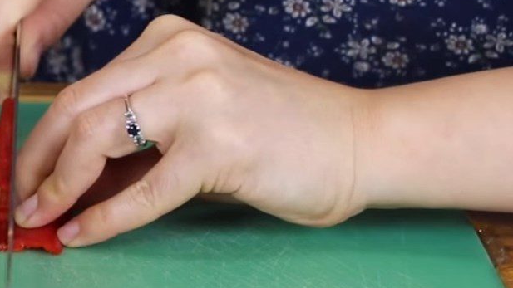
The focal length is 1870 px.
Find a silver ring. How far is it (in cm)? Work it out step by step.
Location: (134, 127)
Edges: (123, 98), (143, 148)
Size in the image = sqrt((143 - 123)**2 + (148 - 98)**2) = 54 px
Physical size ~ 2.1 cm
Depth = focal length * physical size / size in the image = 1870 * 2.1 / 54 = 72.7 cm
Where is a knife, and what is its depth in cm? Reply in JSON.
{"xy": [11, 188], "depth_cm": 70.5}
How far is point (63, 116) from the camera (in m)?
0.730
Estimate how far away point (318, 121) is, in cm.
72.3
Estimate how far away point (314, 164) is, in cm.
71.9
